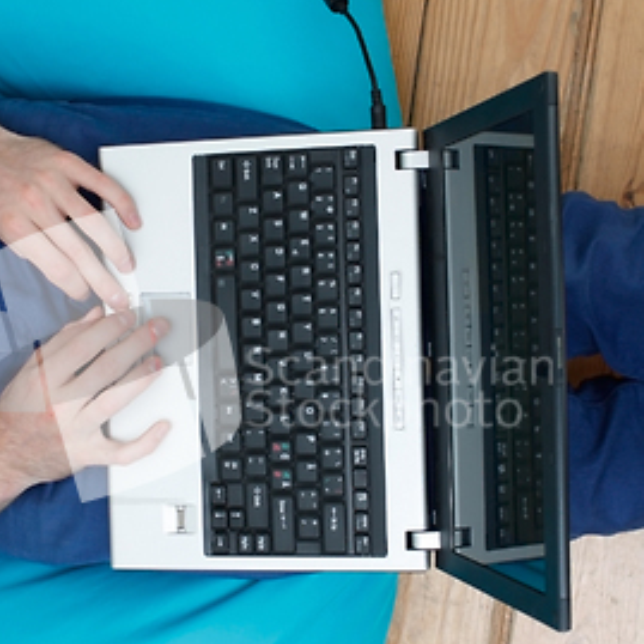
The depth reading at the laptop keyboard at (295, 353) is 0.872 meters.
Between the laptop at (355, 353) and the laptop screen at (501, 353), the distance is 0.111 meters.
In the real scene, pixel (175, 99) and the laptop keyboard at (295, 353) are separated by 0.264 meters, point to point.
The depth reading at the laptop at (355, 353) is 0.865 meters.
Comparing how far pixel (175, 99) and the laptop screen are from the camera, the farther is pixel (175, 99).
